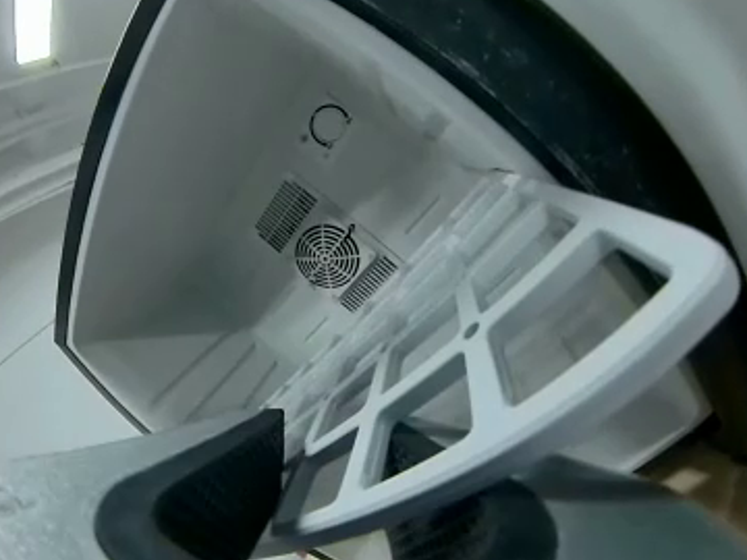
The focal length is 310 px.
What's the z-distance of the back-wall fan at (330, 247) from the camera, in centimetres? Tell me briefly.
Depth: 37.1 cm.
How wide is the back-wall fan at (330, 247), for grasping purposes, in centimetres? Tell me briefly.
Around 8.0 cm, I'd say.
